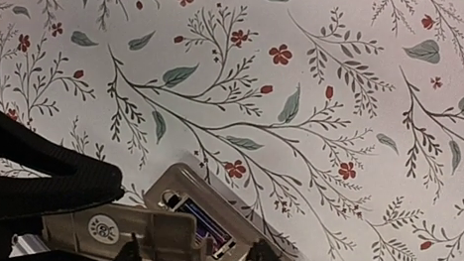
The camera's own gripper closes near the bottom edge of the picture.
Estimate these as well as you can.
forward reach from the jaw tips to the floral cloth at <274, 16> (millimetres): 196
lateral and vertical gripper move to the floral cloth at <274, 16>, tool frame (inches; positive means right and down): 2.6, -0.9
